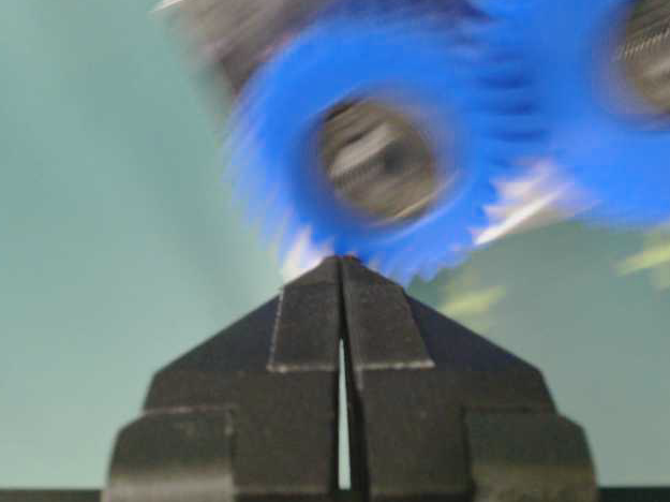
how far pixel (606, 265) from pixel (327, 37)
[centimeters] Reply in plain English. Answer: Between pixel (606, 265) and pixel (327, 37), the distance is 15.1 centimeters.
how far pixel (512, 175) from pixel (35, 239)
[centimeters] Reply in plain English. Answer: Between pixel (512, 175) and pixel (35, 239), the distance is 18.1 centimeters.
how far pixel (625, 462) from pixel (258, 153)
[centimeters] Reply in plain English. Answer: Between pixel (625, 462) and pixel (258, 153), the distance is 22.0 centimeters.
